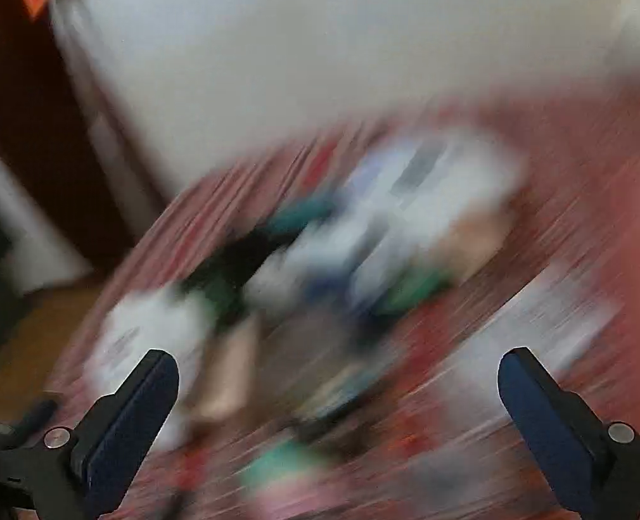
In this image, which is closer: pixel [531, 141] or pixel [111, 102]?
pixel [531, 141]

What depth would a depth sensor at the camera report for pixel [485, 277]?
37.4 cm

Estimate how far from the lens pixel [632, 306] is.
27.0 cm

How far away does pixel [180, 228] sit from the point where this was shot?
75.7 cm

